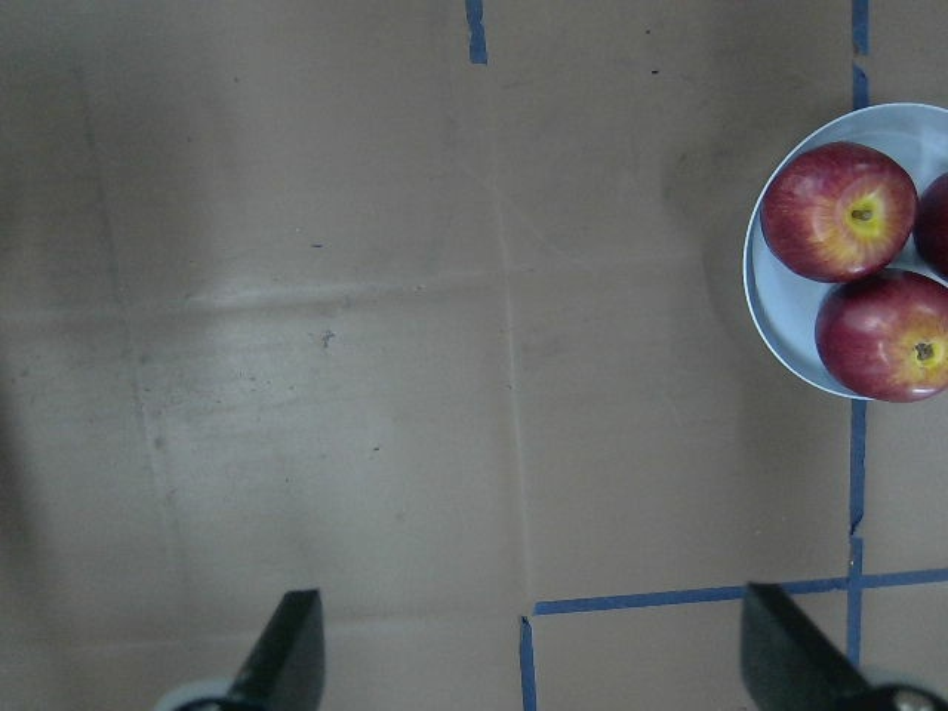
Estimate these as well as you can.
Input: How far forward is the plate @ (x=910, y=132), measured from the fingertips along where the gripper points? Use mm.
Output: Around 286 mm forward.
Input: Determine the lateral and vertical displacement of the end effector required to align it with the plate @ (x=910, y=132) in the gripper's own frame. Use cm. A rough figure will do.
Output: Shift 26 cm right and 17 cm up.
